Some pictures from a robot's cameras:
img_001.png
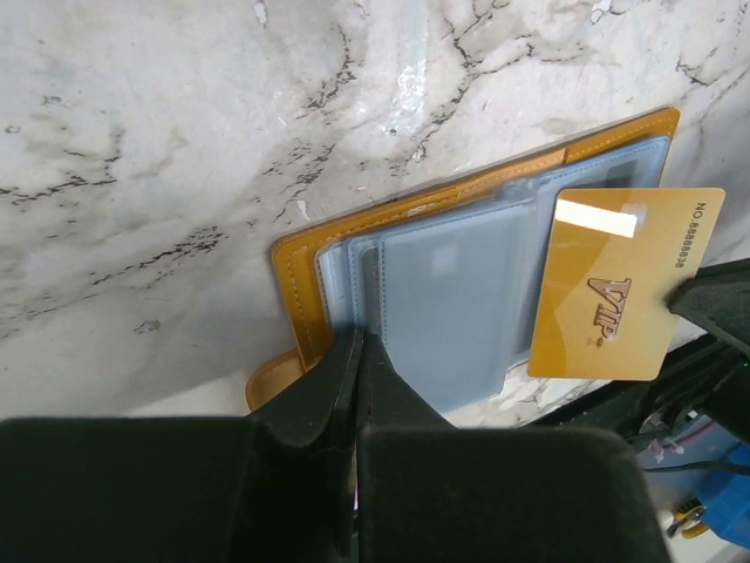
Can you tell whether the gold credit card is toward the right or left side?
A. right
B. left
A
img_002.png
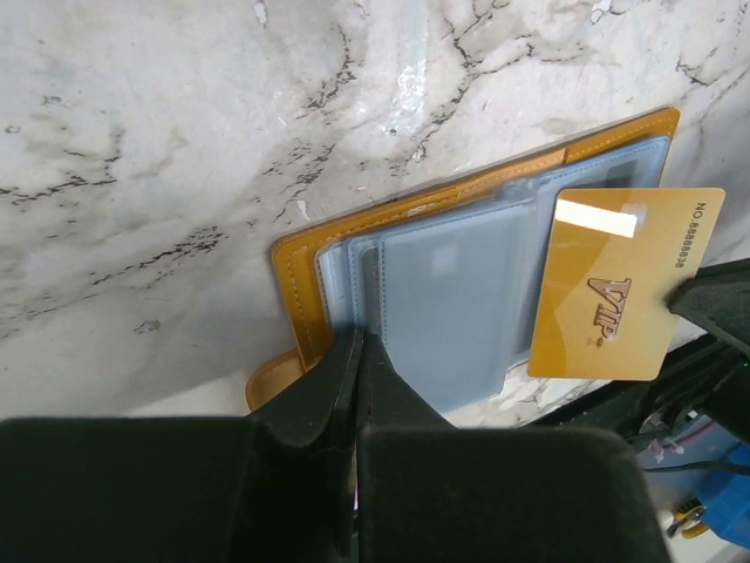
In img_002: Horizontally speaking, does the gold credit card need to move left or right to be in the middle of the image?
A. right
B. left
B
